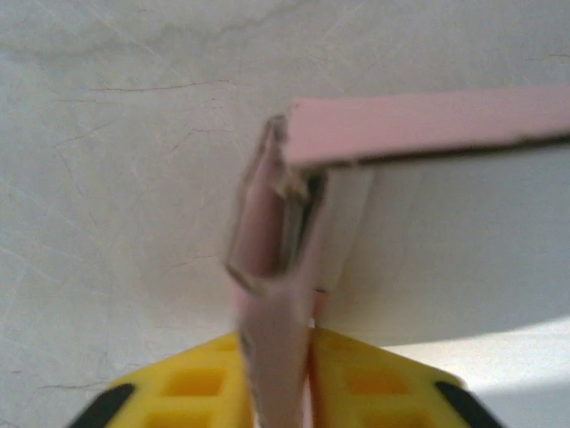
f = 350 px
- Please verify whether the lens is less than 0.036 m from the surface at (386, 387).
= No.
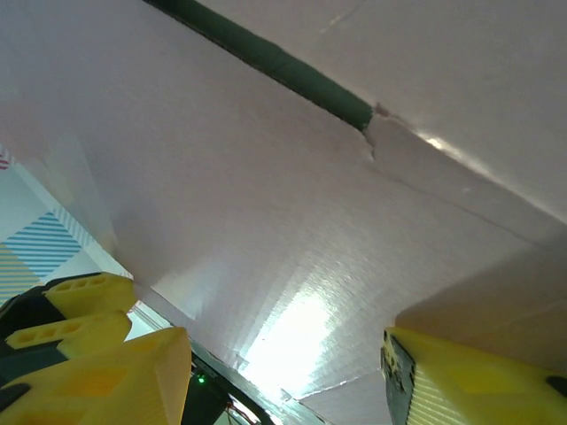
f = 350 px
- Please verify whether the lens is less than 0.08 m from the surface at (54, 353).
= No.
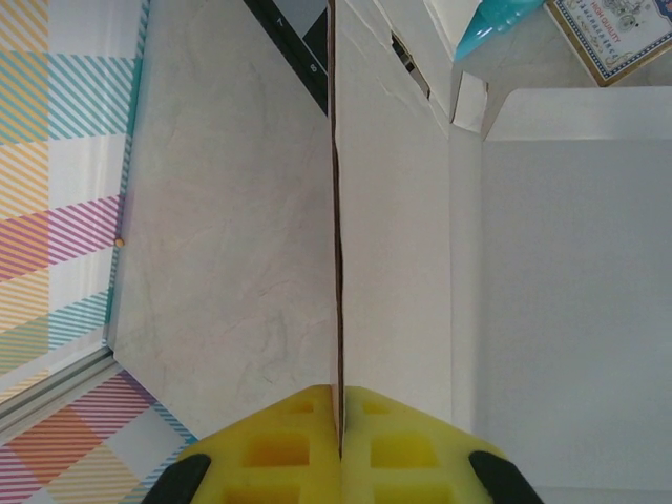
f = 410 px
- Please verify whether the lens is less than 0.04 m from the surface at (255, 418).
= No.
